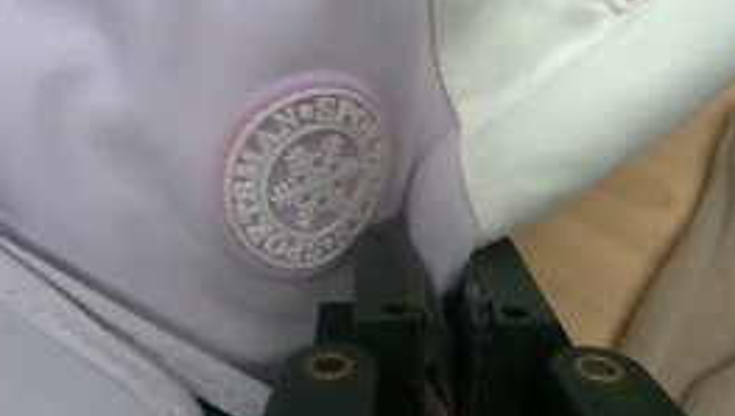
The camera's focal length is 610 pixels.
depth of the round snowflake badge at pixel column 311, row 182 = 9.2 cm
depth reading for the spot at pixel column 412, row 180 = 10.0 cm
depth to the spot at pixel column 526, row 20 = 9.7 cm
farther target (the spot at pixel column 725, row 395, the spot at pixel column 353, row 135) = the spot at pixel column 725, row 395
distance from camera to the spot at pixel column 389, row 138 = 9.5 cm
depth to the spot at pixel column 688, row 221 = 18.9 cm
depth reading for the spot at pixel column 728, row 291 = 16.4 cm
